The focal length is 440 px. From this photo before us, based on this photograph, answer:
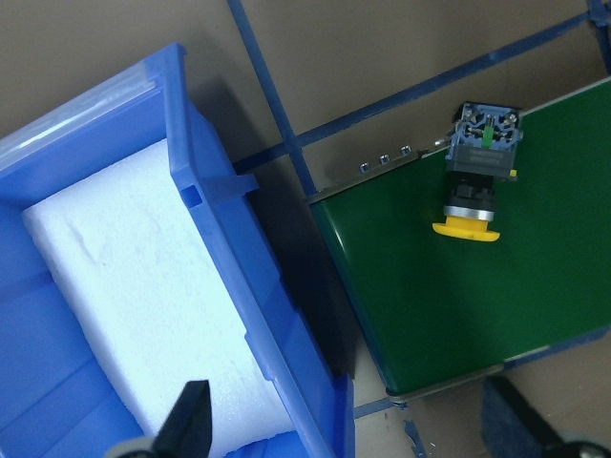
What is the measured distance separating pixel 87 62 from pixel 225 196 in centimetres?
19.8

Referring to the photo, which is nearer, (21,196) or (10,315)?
(10,315)

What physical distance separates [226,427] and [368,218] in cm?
21.6

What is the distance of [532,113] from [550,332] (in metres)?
0.142

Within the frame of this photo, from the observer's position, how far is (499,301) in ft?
0.952

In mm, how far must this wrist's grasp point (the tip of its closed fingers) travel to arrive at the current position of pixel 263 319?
87

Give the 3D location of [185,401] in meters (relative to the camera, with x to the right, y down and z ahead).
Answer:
(-0.036, 0.050, 0.131)

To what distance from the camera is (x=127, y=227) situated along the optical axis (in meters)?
0.350

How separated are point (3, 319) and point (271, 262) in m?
0.193

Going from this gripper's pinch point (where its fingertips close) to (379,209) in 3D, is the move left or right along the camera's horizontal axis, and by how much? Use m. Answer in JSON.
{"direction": "right", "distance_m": 0.034}

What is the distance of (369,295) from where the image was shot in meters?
0.297

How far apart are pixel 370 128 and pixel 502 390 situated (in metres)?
0.254

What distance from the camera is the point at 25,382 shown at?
0.305 metres

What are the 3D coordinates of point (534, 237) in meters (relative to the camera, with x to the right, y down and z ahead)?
(0.144, 0.004, 0.282)

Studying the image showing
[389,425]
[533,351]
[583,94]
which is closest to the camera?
[583,94]

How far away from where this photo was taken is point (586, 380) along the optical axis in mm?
368

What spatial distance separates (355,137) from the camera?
35.2 cm

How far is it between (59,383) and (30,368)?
2.6cm

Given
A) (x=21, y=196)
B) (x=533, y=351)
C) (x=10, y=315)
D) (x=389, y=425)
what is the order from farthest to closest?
(x=389, y=425), (x=21, y=196), (x=10, y=315), (x=533, y=351)

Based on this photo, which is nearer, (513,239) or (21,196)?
(513,239)

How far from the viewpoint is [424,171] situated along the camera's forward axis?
281mm

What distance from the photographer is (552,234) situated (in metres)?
0.281

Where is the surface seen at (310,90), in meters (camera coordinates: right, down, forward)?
(0.002, -0.111, 0.350)

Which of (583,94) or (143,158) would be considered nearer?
(583,94)

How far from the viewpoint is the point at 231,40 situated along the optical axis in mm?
349

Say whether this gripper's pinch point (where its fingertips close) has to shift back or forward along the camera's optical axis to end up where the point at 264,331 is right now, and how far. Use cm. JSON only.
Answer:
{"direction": "forward", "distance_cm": 7.9}

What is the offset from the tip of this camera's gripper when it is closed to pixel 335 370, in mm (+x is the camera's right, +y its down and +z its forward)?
(11, 64, 225)
